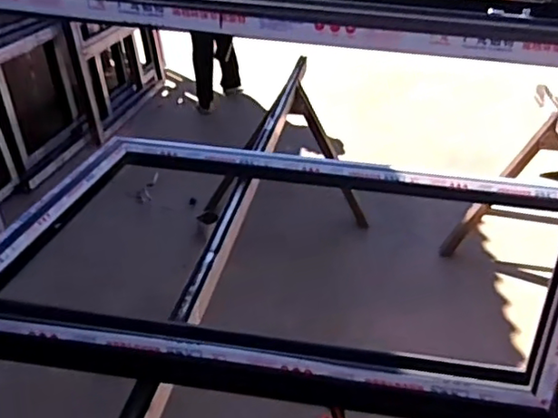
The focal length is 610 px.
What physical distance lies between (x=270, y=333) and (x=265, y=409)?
44.5cm

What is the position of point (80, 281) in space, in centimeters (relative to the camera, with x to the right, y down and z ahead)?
(-68.8, 25.0, 216.5)

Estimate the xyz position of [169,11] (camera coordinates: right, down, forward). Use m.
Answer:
(-0.144, -0.262, 0.803)

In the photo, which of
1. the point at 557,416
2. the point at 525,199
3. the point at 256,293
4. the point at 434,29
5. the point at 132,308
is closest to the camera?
the point at 434,29

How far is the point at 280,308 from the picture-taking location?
257.9 centimetres

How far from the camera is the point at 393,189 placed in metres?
2.014

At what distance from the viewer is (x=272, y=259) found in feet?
8.645

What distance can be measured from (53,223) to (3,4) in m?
0.903

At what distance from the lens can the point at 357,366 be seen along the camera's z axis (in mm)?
1055

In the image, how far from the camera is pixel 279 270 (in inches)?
103.72

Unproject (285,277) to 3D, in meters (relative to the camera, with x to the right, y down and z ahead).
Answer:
(0.031, 0.296, 2.637)

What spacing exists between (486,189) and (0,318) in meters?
1.438

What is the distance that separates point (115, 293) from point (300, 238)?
3.221 feet

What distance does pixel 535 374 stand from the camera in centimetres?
99.7

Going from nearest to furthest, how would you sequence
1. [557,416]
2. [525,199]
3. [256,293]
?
[557,416], [525,199], [256,293]

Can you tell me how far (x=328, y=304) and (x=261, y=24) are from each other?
2044 mm

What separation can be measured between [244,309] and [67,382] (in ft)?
2.381

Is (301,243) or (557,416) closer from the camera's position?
(557,416)

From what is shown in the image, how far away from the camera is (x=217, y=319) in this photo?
2.424m

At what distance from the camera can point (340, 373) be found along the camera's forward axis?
105.4cm

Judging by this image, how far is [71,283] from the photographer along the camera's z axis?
7.078 feet

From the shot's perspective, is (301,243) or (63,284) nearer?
(63,284)

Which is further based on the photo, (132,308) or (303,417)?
(303,417)
